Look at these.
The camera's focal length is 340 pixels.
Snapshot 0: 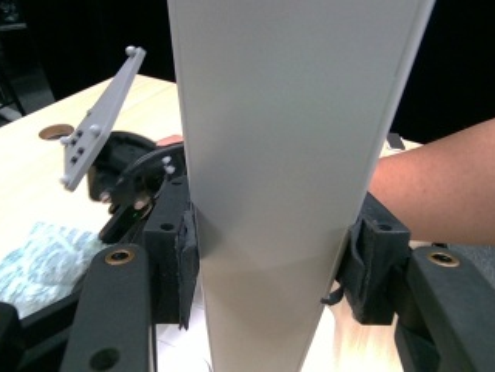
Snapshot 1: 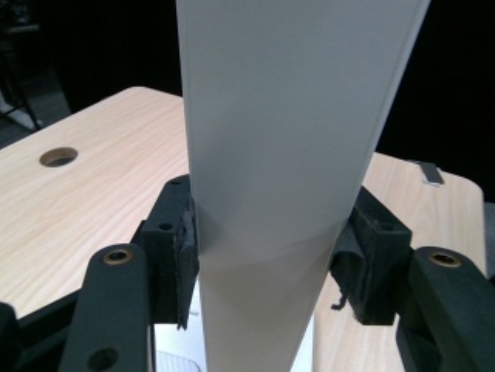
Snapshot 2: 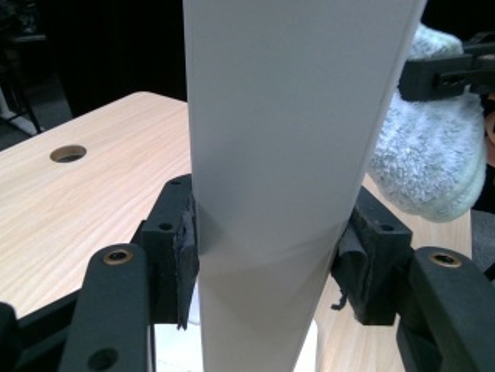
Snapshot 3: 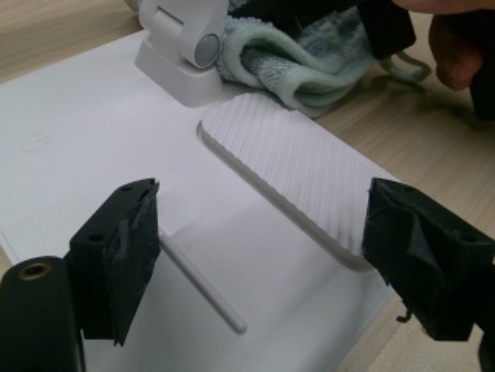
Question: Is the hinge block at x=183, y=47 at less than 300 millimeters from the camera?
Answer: Yes.

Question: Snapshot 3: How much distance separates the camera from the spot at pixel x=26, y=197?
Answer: Approx. 114 millimeters.

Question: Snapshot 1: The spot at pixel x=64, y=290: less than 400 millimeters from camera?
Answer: Yes.

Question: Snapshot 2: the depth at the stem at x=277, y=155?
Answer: Approx. 73 millimeters.

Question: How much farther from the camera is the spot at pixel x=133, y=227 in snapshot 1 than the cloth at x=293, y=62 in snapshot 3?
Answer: 205 millimeters.

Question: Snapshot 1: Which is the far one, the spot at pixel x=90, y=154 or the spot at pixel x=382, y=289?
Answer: The spot at pixel x=90, y=154.

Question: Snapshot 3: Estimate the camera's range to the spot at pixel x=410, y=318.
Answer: Approx. 110 millimeters.

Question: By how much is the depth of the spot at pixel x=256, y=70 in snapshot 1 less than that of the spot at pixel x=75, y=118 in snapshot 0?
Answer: 458 millimeters.

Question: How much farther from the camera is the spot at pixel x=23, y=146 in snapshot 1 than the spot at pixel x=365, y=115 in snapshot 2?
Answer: 396 millimeters.

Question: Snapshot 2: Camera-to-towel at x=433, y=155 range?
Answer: Approx. 197 millimeters.

